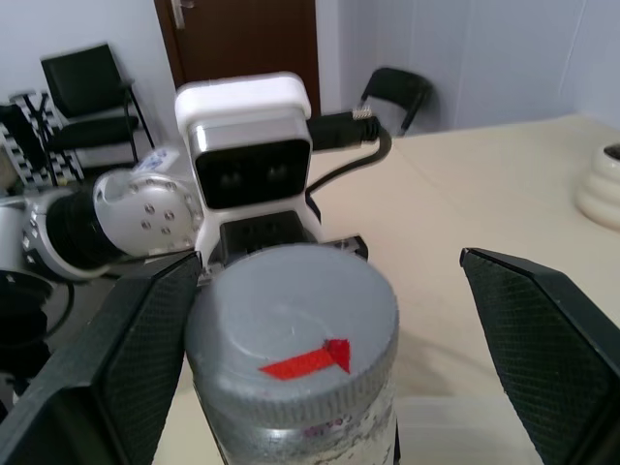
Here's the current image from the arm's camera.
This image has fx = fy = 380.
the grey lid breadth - 0.045 meters
